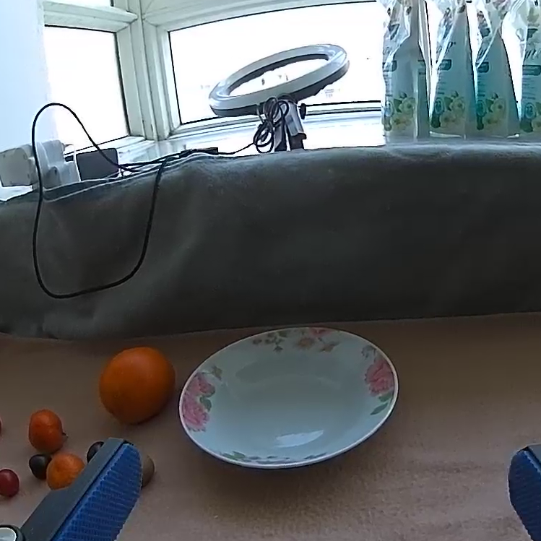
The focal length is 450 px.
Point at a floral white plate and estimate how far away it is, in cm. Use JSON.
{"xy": [281, 399], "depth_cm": 38.5}
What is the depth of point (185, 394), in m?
0.36
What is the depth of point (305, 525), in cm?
27.2
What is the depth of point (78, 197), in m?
0.41
